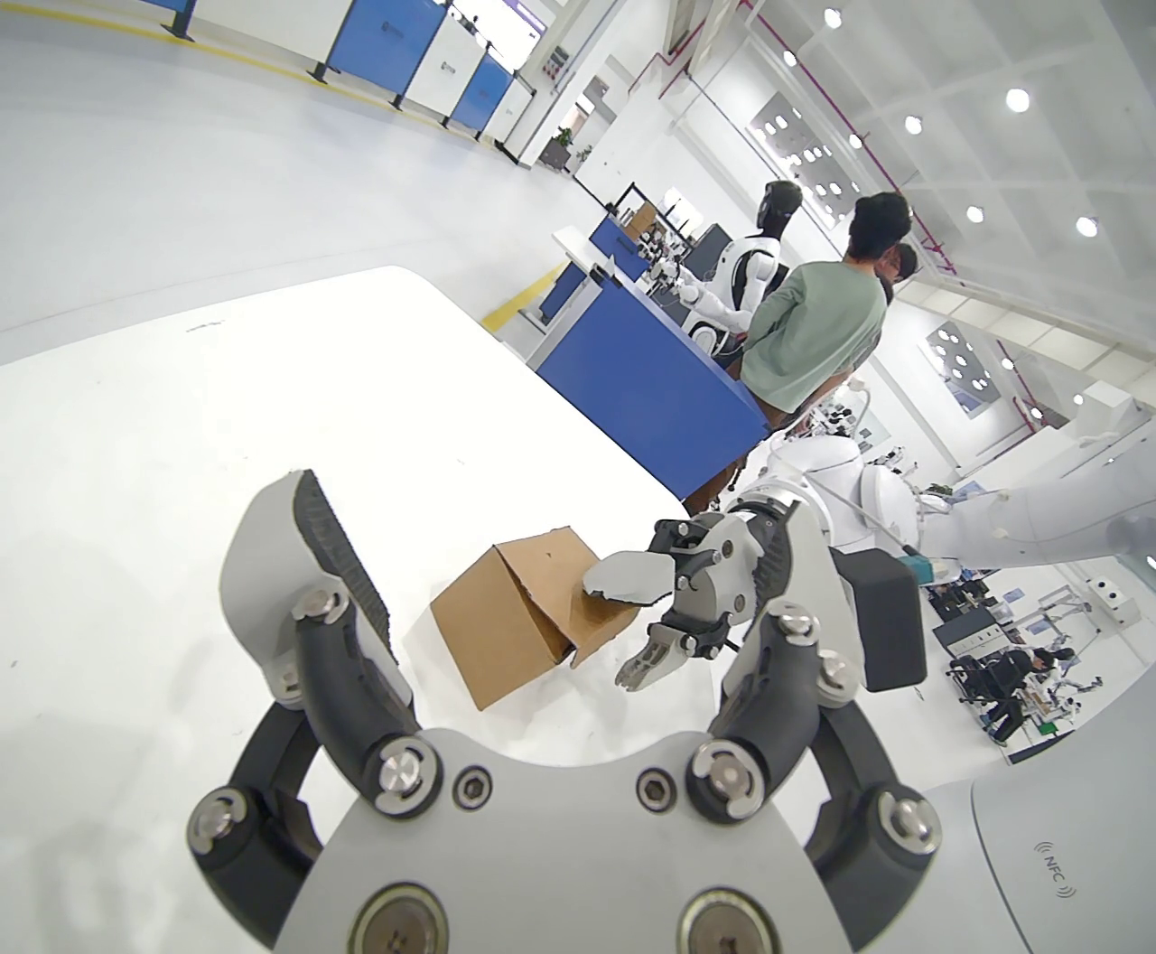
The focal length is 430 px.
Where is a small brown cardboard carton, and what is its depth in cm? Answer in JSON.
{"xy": [516, 614], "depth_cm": 25.9}
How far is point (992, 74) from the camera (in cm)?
322.9
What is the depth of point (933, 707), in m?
3.961
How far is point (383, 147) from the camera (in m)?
3.225
